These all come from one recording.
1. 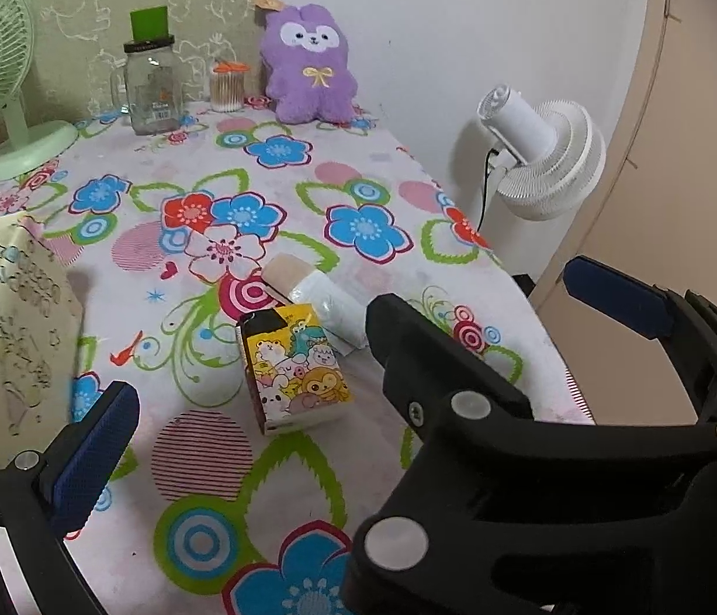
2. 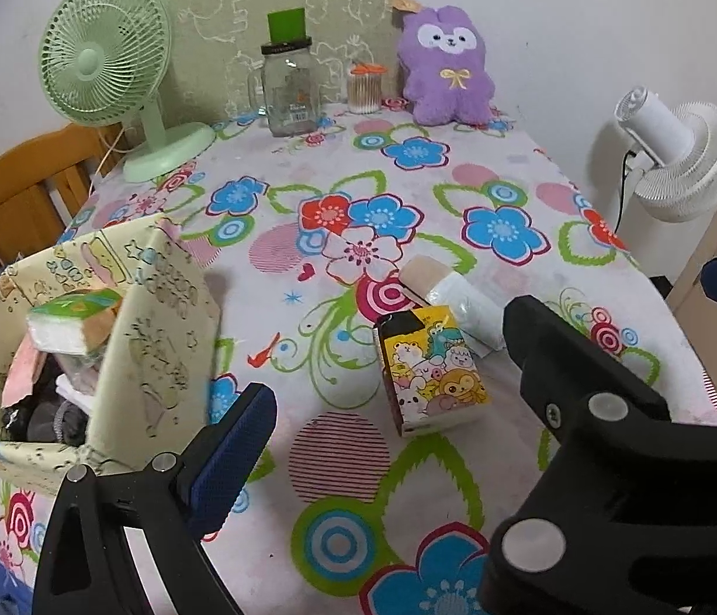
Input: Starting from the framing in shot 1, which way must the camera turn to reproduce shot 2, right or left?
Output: left
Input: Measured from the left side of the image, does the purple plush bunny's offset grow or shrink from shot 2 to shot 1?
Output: shrink
